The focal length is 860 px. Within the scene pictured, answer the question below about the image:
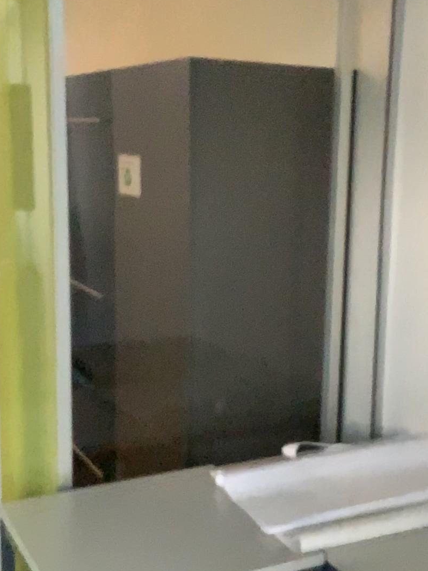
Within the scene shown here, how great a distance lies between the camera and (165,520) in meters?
2.12

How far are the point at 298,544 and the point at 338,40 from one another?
151 centimetres

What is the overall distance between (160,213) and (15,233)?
2.28 feet

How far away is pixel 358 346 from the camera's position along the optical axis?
2926mm

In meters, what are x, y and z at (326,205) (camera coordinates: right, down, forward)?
(0.37, -0.26, 2.81)

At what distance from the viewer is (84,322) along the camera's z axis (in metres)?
3.39

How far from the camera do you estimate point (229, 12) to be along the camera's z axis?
3.62 m

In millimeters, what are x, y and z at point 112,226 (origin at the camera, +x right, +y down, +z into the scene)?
(-376, -222, 3262)

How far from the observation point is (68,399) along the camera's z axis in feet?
8.95

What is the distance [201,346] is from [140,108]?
0.84m

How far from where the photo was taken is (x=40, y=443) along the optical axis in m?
2.37

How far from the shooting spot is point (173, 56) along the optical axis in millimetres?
4130

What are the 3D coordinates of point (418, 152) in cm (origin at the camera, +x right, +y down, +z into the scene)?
(62, -40, 256)

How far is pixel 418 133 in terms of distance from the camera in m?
2.56

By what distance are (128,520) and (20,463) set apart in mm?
401

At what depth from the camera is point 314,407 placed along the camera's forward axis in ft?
9.79
